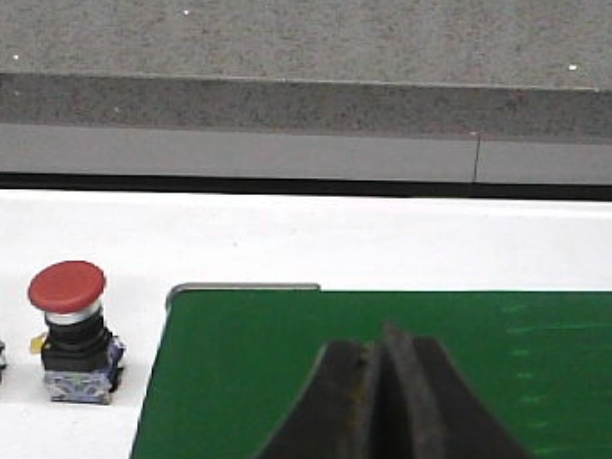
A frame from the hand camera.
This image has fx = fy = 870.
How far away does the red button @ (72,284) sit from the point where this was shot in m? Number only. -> 0.454
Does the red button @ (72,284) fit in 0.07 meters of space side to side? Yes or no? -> yes
